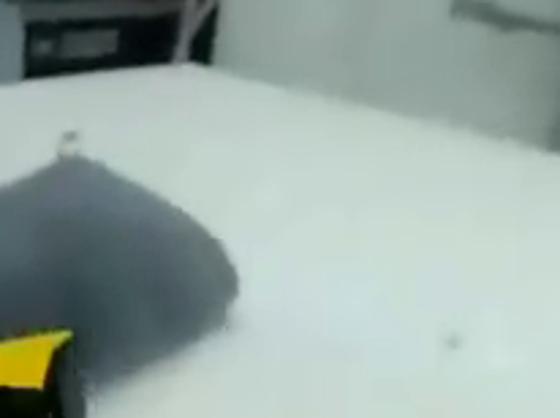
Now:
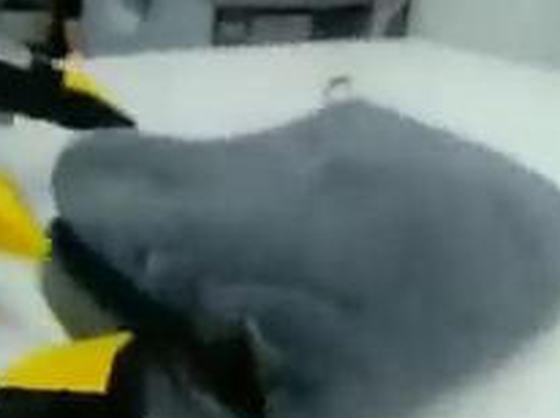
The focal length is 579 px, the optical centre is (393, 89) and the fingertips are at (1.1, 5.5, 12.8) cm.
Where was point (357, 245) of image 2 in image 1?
[43, 285]
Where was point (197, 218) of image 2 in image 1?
out of view
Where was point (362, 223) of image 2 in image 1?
[49, 267]
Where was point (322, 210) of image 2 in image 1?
[30, 256]
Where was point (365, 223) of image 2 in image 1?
[51, 267]
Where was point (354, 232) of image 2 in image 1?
[43, 274]
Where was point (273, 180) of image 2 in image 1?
[4, 230]
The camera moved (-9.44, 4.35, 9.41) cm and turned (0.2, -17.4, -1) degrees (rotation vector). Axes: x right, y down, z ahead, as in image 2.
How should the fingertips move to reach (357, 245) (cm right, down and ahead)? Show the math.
Same point in image 1: (43, 285)
Lens distortion: too large to triangulate
Estimated depth ~ 16.2 cm
Right of the camera ~ -1.1 cm
Down from the camera ~ 4.5 cm
From the fingertips = (right, down, depth) - fingertips = (-1.1, 4.5, 16.2) - (1.1, 5.5, 12.8) = (-2.2, -1.0, 3.4) cm
Between the fingers? no
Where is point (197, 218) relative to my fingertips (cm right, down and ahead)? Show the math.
Same point in image 1: out of view, so can't triangulate
Estimated depth ~ 15.9 cm
Right of the camera ~ -5.8 cm
Down from the camera ~ 3.8 cm
From the fingertips = (right, down, depth) - fingertips = (-5.8, 3.8, 15.9) - (1.1, 5.5, 12.8) = (-6.9, -1.7, 3.1) cm
Between the fingers? no
